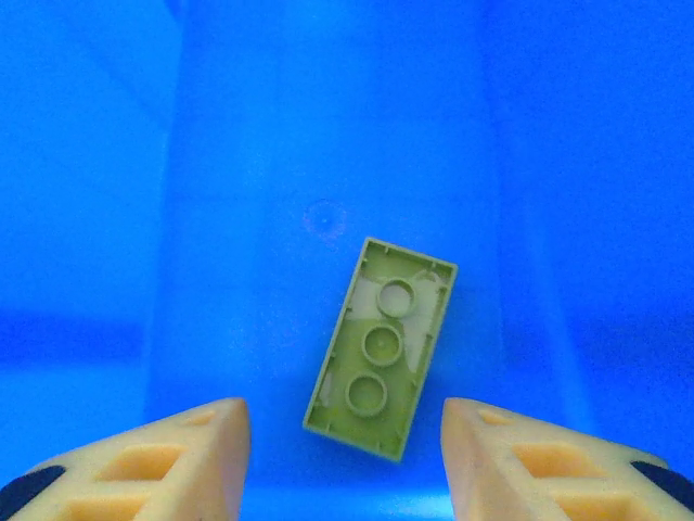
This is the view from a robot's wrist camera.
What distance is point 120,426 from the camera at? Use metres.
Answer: About 0.133 m.
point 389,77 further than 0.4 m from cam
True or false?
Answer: False.
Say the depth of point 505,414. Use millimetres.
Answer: About 80 mm.
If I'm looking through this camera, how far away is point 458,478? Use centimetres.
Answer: About 8.2 cm.
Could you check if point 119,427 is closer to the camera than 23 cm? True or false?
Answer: True.
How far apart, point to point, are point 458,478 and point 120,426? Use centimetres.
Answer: About 10.6 cm.
